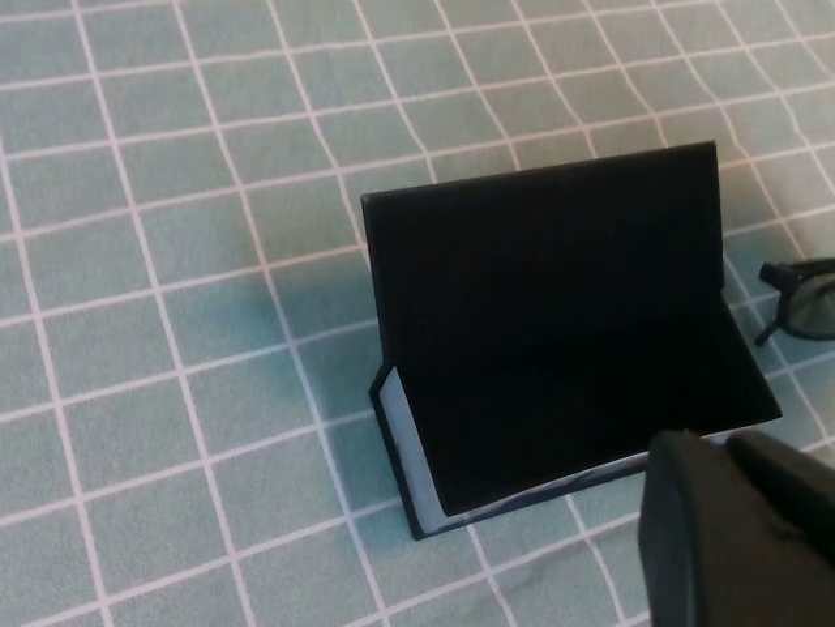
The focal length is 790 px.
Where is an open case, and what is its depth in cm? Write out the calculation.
Location: (560, 315)
Edge pixels: (379, 370), (723, 286)
Size in the image = sqrt((723 - 379)^2 + (370 - 286)^2) = 354 px
Real size ≈ 15.6 cm
Depth = focal length * real size / size in the image = 790 * 15.6 / 354 = 34.8 cm
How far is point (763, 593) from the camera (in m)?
0.070
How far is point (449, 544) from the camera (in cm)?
32.7
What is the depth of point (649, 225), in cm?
33.5
